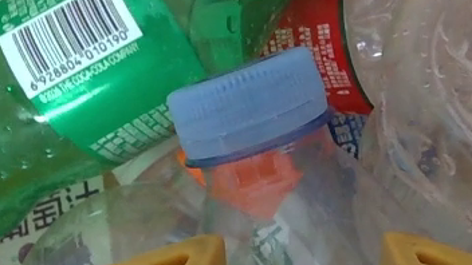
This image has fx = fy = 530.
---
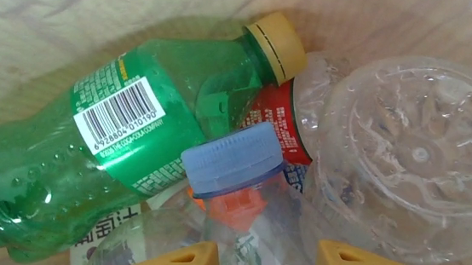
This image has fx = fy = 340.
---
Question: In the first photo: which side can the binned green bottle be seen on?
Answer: Left.

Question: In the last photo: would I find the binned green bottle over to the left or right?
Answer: Left.

